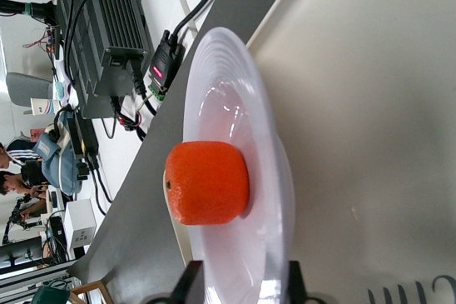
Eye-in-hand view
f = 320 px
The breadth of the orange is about 5.4 centimetres.
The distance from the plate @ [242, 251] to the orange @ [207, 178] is 6.8 centimetres.
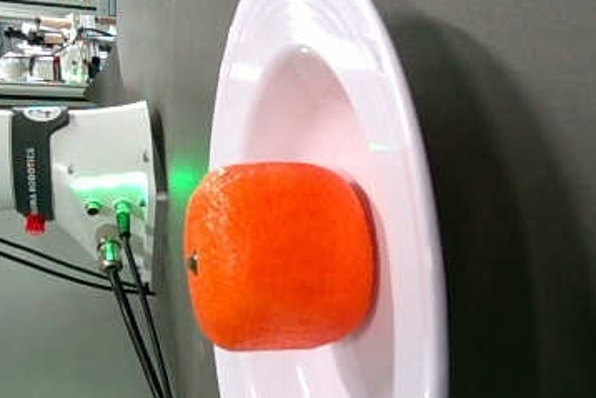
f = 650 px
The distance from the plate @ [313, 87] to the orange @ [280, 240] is 5.7 centimetres.
